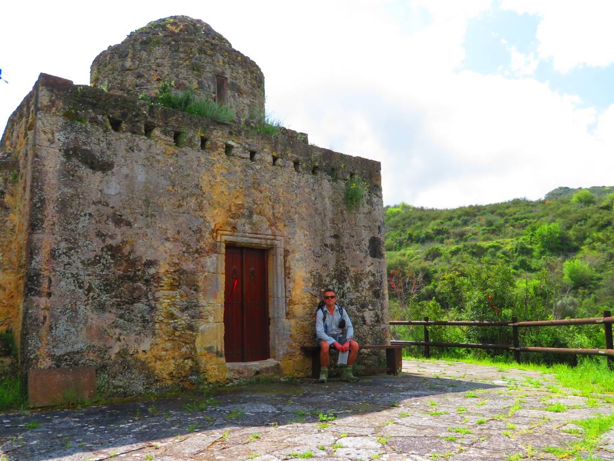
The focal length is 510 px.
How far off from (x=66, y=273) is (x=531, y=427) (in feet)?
15.5

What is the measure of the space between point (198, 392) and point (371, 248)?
379 centimetres

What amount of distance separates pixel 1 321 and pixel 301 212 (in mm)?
4094

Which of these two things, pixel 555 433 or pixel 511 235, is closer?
pixel 555 433

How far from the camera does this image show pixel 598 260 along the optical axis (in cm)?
2669

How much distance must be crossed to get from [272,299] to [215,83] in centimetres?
357

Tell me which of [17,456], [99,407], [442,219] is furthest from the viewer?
[442,219]

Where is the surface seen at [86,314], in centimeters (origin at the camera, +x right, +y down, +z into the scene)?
(-239, 91, 548)

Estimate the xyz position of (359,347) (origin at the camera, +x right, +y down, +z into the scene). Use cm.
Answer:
(75, 166, 720)

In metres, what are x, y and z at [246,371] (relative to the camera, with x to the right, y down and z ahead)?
(-0.79, 1.85, 6.63)

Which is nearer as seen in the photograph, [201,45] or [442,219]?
[201,45]

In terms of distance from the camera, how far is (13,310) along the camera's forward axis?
18.2ft

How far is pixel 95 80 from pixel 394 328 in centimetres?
962

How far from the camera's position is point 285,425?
425cm

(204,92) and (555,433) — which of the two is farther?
(204,92)

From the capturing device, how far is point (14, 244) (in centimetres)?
574

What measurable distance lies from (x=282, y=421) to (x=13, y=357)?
10.0 ft

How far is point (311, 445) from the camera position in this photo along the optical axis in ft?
11.9

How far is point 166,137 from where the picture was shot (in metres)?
6.43

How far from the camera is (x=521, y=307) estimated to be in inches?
432

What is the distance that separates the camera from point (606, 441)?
366cm

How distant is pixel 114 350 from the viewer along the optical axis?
18.4 feet

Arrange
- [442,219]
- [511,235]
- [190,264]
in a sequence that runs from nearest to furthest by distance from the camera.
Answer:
[190,264] < [511,235] < [442,219]
